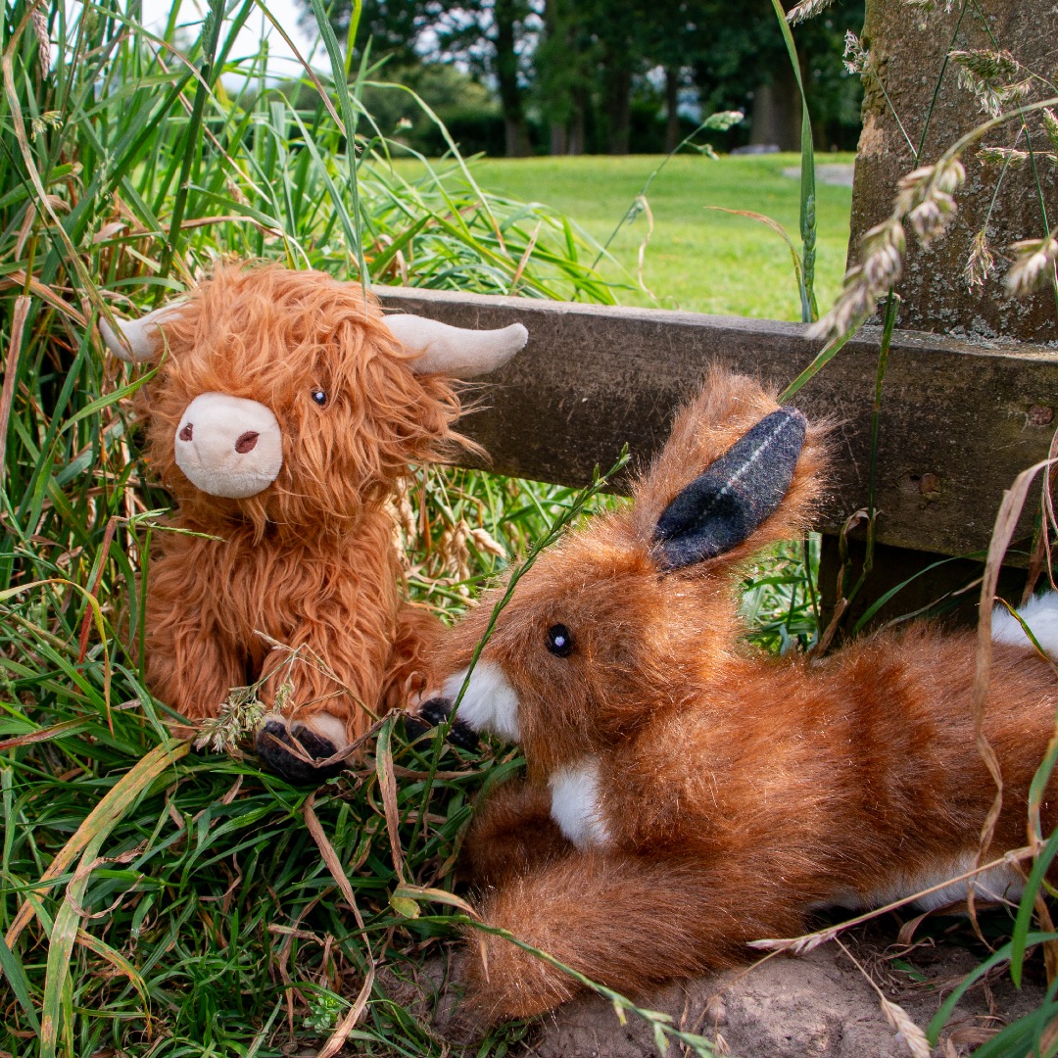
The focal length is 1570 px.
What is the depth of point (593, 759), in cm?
68.1
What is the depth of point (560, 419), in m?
0.88
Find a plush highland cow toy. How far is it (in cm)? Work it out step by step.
Pixel: (291, 494)
Edges: (274, 765), (304, 274)
Apparent size = sqrt((304 - 274)^2 + (765 - 274)^2) = 492 px
Physical size ≈ 25.0 cm
Distance = focal length * physical size / apparent size = 1570 * 25.0 / 492 = 79.8 cm
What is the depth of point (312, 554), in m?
0.81
